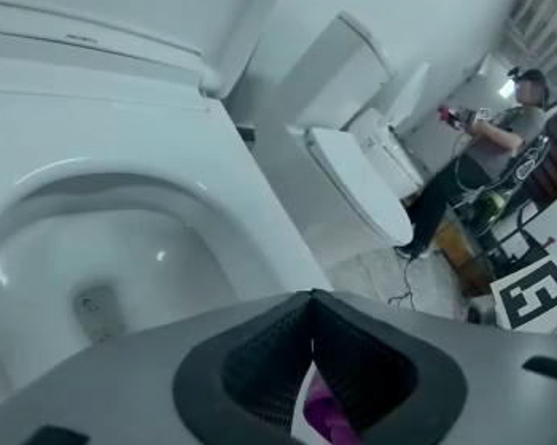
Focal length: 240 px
the spot at pixel (220, 119) depth from viewpoint (centimeters):
32.8
the spot at pixel (212, 121) observed depth (centimeters):
31.5
range to the spot at pixel (231, 131) (centimeters):
33.4
the spot at pixel (299, 220) depth from viewpoint (centimeters):
72.5
